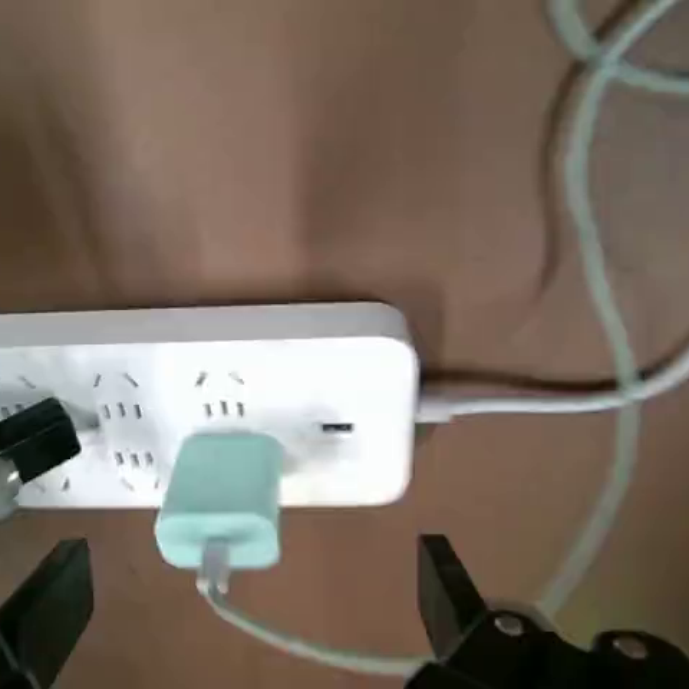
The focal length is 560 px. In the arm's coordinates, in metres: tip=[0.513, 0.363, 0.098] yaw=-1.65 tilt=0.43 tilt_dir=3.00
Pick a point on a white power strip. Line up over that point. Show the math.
White power strip: pixel (322, 376)
Where the gripper would land: (272, 400)
Offset right in the picture ≈ 0.019 m
Offset up in the picture ≈ 0.011 m
Picture right, in the arm's axes = (cos(yaw), sin(yaw)) = (cos(-1.65), sin(-1.65)) = (-0.079, -0.997)
Picture up, in the arm's axes = (-sin(yaw), cos(yaw)) = (0.997, -0.079)
Move = offset right · picture right + offset up · picture up = 0.019 · (-0.079, -0.997) + 0.011 · (0.997, -0.079) = (0.009, -0.020) m
Goal = tip + move = (0.513, 0.363) + (0.009, -0.020) = (0.522, 0.343) m
Distance to move = √(0.009² + (-0.020)²) = 0.022 m
Lined up to begin with (within 0.02 m)? 0.022 ≥ 0.02, so no
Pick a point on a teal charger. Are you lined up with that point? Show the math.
Teal charger: pixel (223, 491)
Where the gripper would land: (272, 400)
Offset right in the picture ≈ -0.017 m
Offset up in the picture ≈ -0.019 m
Picture right, in the arm's axes = (cos(yaw), sin(yaw)) = (cos(-1.65), sin(-1.65)) = (-0.079, -0.997)
Picture up, in the arm's axes = (-sin(yaw), cos(yaw)) = (0.997, -0.079)
Move = offset right · picture right + offset up · picture up = -0.017 · (-0.079, -0.997) + (-0.019) · (0.997, -0.079) = (-0.018, 0.018) m
Goal = tip + move = (0.513, 0.363) + (-0.018, 0.018) = (0.495, 0.381) m
Distance to move = √((-0.018)² + 0.018²) = 0.025 m
Lined up (within 0.02 m)? 0.025 ≥ 0.02, so no
